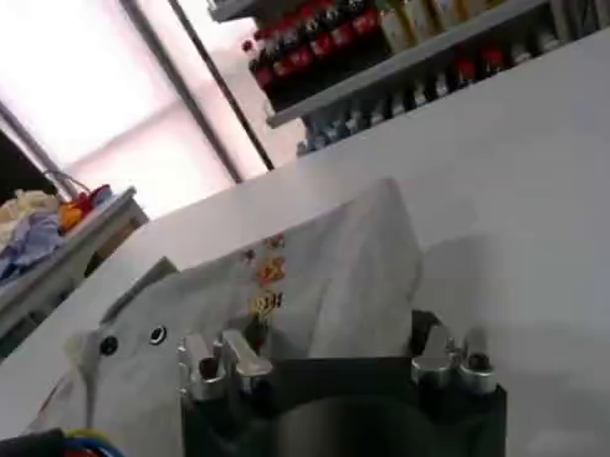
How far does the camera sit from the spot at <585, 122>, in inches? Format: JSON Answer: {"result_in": 10.8}
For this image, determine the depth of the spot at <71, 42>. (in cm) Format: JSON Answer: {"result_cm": 218.1}
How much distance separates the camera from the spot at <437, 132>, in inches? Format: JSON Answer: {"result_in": 15.0}
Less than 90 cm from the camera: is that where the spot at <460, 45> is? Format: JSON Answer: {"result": false}
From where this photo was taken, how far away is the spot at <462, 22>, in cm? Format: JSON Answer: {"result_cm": 107.6}
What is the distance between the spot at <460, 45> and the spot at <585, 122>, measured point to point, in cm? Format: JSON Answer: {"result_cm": 110.6}
